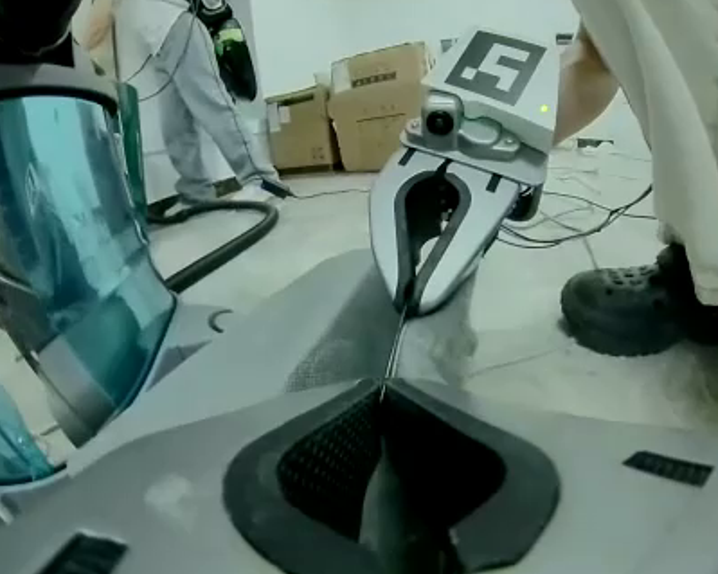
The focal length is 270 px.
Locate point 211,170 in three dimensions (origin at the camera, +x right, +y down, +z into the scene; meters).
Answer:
(-0.845, -0.638, 1.352)

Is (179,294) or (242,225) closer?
(179,294)

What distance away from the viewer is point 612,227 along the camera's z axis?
0.488 m

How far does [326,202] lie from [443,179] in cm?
85.2

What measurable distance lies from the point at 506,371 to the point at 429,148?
9.61 inches

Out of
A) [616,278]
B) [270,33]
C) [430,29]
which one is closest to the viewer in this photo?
[616,278]

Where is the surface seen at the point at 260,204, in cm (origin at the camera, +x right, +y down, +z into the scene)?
(-37.6, -30.4, 96.4)

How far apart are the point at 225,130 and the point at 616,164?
2.090 m

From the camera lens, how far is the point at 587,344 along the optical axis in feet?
0.876

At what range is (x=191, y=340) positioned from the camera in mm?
227

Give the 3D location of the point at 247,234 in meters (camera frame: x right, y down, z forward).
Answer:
(-0.291, -0.130, 0.673)

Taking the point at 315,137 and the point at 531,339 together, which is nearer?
the point at 531,339

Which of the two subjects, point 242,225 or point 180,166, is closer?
point 242,225

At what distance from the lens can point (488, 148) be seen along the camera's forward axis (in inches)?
5.66

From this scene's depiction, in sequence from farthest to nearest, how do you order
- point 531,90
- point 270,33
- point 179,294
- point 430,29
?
1. point 430,29
2. point 270,33
3. point 179,294
4. point 531,90

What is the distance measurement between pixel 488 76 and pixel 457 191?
7.8cm

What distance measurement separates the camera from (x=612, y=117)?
161.7cm

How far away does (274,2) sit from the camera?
1297mm

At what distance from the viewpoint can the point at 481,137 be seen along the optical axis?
5.65 inches

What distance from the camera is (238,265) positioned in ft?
1.944

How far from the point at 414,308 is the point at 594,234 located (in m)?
0.603

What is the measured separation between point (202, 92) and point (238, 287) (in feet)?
2.869

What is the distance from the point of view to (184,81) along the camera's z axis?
0.778m
